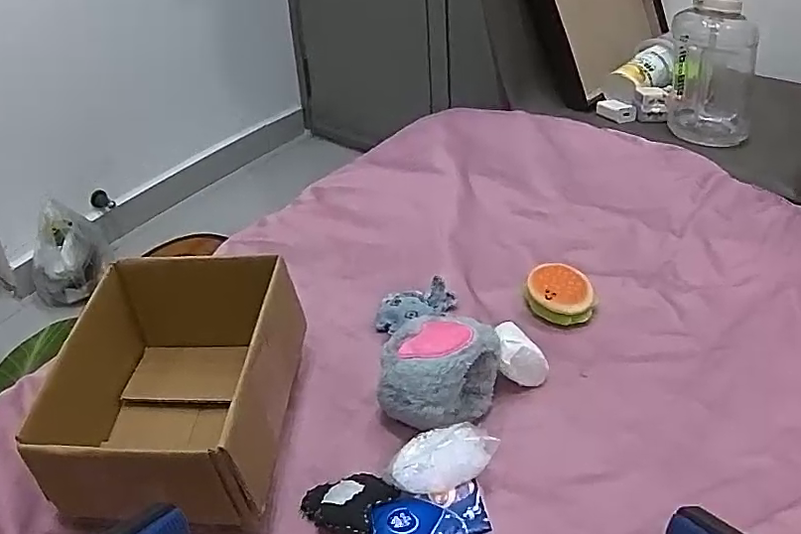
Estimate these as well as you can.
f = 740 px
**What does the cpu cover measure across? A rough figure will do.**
I can't find the cpu cover in this picture.

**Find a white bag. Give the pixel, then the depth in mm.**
(441, 457), 476 mm

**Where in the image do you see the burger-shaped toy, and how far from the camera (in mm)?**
(560, 293), 628 mm

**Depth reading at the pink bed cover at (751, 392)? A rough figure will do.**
Roughly 540 mm from the viewpoint.

